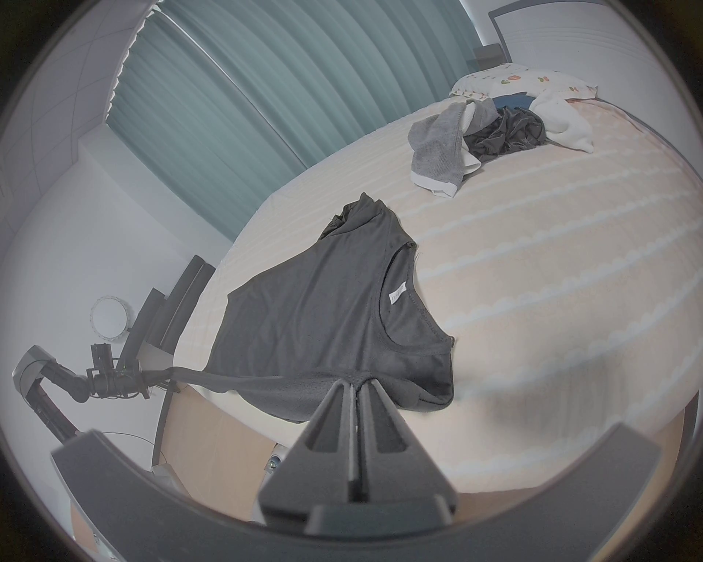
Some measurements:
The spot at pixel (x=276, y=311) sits 40cm from the camera.
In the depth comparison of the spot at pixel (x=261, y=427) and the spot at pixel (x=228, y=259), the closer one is the spot at pixel (x=261, y=427).
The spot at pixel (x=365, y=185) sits 53cm from the camera.
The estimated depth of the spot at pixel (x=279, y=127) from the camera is 123cm.
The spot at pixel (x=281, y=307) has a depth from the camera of 40cm.
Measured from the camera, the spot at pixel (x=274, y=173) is 158cm away.
